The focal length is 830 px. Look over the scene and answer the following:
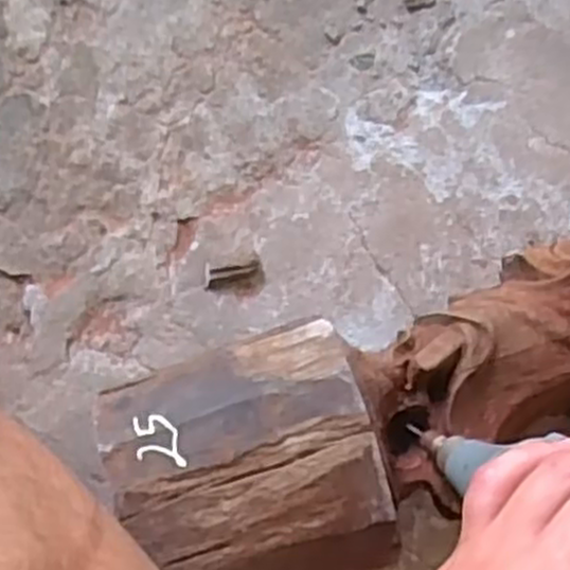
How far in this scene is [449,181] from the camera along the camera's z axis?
1.600 ft

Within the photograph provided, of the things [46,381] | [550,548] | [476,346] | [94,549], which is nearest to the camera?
[550,548]

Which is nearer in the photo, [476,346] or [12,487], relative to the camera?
[12,487]

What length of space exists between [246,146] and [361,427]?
195 mm

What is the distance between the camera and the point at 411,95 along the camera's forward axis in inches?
19.53

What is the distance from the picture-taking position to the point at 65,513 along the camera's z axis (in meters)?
0.292

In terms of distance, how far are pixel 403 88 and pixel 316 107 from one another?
55mm

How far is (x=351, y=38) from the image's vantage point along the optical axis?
496mm

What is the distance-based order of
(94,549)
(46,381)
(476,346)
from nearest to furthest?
1. (94,549)
2. (476,346)
3. (46,381)

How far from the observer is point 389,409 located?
392mm

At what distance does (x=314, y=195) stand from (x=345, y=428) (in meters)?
0.166

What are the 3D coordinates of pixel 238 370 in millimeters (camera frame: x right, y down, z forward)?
(-21, 39, 380)

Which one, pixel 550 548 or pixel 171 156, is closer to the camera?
pixel 550 548

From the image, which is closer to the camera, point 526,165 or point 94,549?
point 94,549

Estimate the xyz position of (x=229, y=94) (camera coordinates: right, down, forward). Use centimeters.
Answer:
(-3.2, -11.1, 48.6)

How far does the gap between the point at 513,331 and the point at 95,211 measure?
0.786ft

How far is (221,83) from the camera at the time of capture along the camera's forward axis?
1.595 feet

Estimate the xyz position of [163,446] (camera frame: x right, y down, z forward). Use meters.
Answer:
(-0.051, 0.069, 0.357)

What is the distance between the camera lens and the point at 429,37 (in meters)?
0.498

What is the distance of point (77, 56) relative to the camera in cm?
47.9

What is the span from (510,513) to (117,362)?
0.259 m

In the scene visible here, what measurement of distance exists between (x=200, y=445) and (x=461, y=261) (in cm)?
20.6

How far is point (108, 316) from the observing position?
0.470 metres
